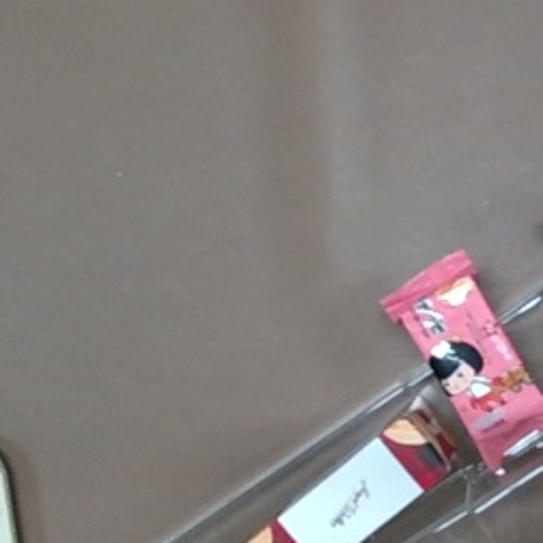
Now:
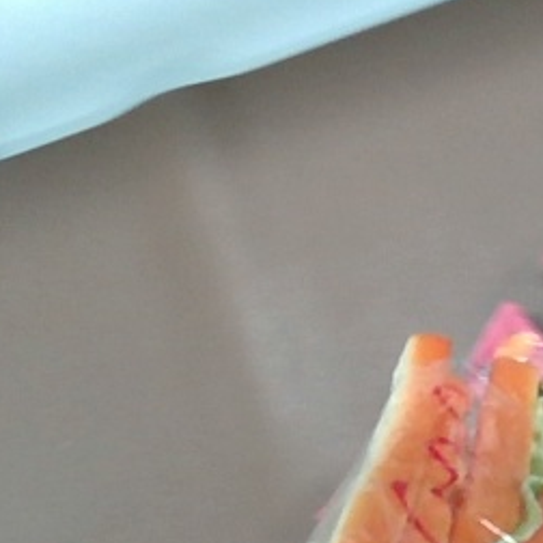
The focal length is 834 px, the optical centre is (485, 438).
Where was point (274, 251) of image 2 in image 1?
[384, 33]
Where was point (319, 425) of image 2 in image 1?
[387, 220]
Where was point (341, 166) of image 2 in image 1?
out of view
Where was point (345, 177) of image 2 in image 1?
out of view
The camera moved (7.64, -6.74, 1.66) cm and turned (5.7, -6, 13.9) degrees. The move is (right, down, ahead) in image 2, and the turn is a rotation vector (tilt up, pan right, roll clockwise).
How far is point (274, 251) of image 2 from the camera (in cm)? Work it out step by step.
In image 1: (384, 33)
Lens distortion: small
Corrected for the turn = (384, 33) rotated by (-5.7, 6, -13.9) degrees = (394, 158)
Shift in x = 394 - 274 = 120 px
Pixels from centre = 394 - 485 = -91 px
Depth = (focal length · move right - pixels from centre · move ahead) / shift = (834 · 7.64 - (-91) · 1.66) / 120 = (6371.76 - (-151.06)) / 120 = 6522.82 / 120 = 54.4 cm
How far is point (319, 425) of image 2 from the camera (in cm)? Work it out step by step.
In image 1: (387, 220)
Lens distortion: small
Corrected for the turn = (387, 220) rotated by (-5.7, 6, -13.9) degrees = (437, 326)
Shift in x = 437 - 319 = 118 px
Pixels from centre = 437 - 485 = -48 px
Depth = (focal length · move right - pixels from centre · move ahead) / shift = (834 · 7.64 - (-48) · 1.66) / 118 = (6371.76 - (-79.68)) / 118 = 6451.44 / 118 = 54.7 cm
